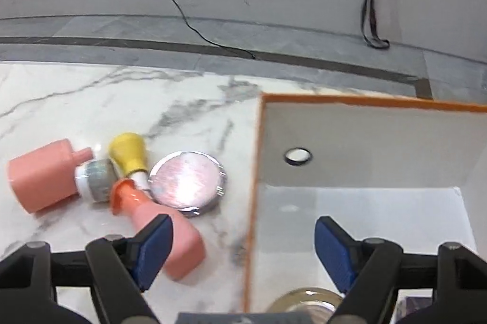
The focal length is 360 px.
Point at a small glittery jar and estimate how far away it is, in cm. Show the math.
Pixel: (96, 180)
Edges: (94, 158), (99, 204)
Apparent size = sqrt((99 - 94)^2 + (204 - 158)^2) = 46 px
Physical size ≈ 4.3 cm
Depth = focal length * physical size / apparent size = 360 * 4.3 / 46 = 33.7 cm
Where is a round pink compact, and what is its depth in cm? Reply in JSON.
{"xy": [186, 182], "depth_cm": 33.0}
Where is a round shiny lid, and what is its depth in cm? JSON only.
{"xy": [302, 298], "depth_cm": 24.1}
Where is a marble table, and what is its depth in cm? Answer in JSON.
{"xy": [13, 113], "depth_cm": 43.7}
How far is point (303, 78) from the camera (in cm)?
110.1
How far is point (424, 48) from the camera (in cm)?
119.6
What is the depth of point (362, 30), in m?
1.23
